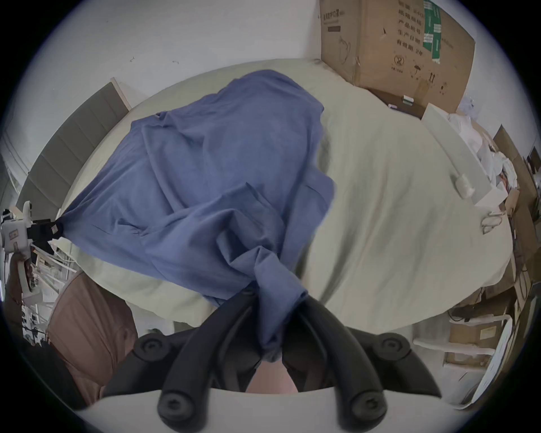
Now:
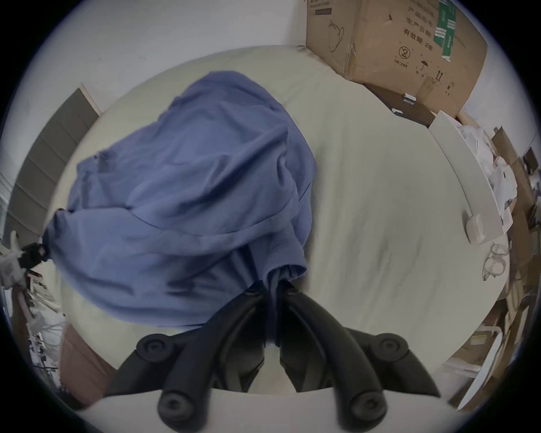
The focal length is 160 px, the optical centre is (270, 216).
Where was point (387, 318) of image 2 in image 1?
[394, 219]
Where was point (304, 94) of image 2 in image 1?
[321, 93]
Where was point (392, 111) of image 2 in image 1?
[388, 106]
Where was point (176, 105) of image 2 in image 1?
[222, 93]
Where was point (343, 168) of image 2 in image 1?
[348, 132]
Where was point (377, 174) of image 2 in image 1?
[373, 137]
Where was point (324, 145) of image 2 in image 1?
[335, 120]
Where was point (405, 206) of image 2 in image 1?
[395, 155]
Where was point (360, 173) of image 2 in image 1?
[360, 135]
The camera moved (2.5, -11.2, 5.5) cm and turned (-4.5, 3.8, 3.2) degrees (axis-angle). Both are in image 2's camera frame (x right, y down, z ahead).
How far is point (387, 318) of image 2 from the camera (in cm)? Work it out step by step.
Same point in image 1: (394, 219)
Lens distortion: too large to triangulate
Depth by eye: about 10.3 cm
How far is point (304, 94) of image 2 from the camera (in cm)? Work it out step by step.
Same point in image 1: (321, 93)
Lens distortion: too large to triangulate
Depth by eye: about 23.1 cm
